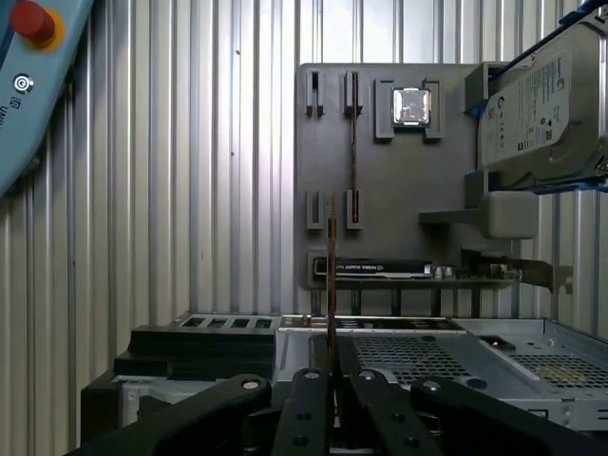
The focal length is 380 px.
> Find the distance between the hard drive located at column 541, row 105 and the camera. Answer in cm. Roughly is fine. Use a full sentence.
The hard drive located at column 541, row 105 is at a depth of 26 centimeters.
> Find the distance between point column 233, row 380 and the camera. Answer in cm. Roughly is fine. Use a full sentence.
Point column 233, row 380 is at a depth of 11 centimeters.
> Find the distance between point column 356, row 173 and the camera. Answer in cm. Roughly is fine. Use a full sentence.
Point column 356, row 173 is at a depth of 36 centimeters.
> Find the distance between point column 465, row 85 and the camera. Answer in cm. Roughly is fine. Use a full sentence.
Point column 465, row 85 is at a depth of 35 centimeters.
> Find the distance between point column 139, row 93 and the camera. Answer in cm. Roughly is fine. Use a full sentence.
Point column 139, row 93 is at a depth of 36 centimeters.
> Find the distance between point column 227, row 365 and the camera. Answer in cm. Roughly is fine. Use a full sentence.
Point column 227, row 365 is at a depth of 21 centimeters.
